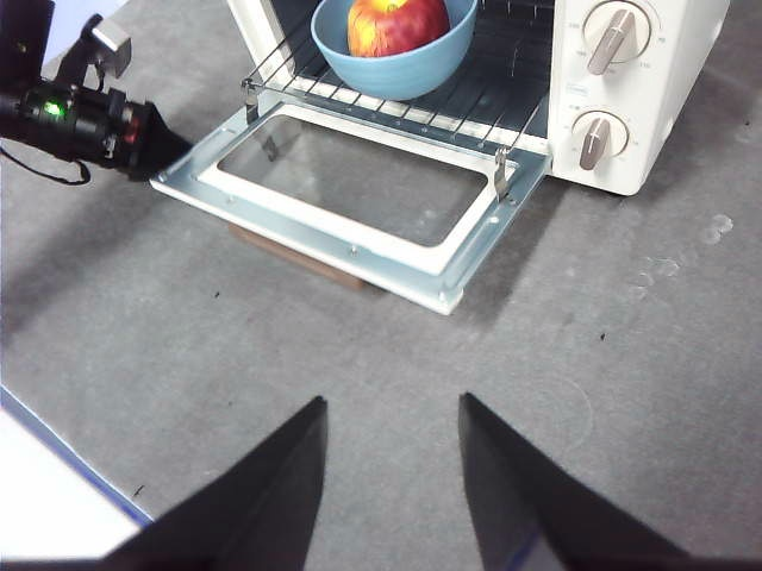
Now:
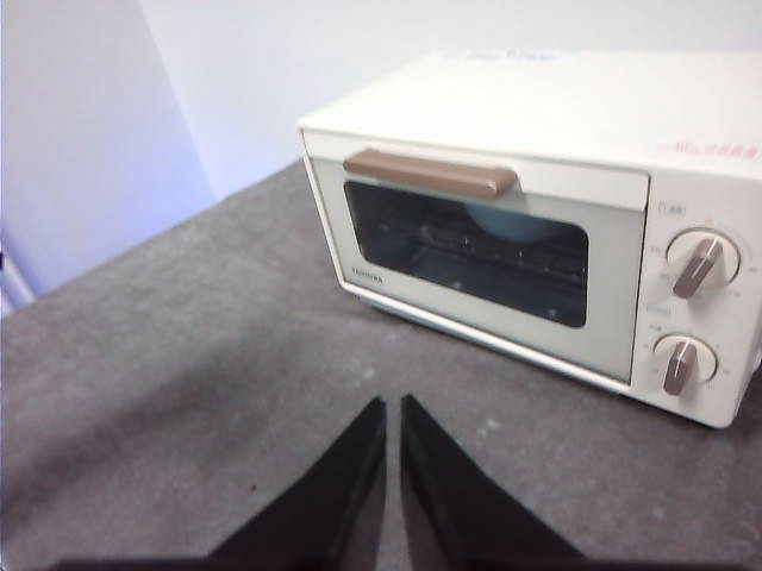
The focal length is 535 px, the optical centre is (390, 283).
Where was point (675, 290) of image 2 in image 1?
[590, 67]
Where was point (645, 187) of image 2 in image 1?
out of view
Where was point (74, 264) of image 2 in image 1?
out of view
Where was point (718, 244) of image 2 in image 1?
[630, 15]
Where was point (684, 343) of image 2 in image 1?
[598, 119]
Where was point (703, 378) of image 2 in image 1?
[615, 152]
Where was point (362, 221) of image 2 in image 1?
[281, 17]
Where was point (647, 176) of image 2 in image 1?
out of view
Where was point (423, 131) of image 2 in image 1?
out of view
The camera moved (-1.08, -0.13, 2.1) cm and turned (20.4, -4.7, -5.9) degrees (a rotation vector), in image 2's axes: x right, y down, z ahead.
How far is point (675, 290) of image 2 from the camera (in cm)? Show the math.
In image 1: (590, 67)
Lens distortion: small
With the camera's turn undone = (590, 67) rotated by (-20.4, 4.7, 5.9) degrees = (637, 287)
Disparity in x = 637 − 675 = -38 px
Pixels from centre = 637 − 390 = 247 px
Depth = (focal length × move right − pixels from centre × move ahead) / disparity = (535 × (-1.08) − 247 × 2.1) / (-38) = (-577.8 − 518.7) / (-38) = -1096.5 / (-38) = 28.9 cm
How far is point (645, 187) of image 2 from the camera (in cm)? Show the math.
In image 1: out of view, so can't triangulate
Depth by eye ≈ 29.6 cm
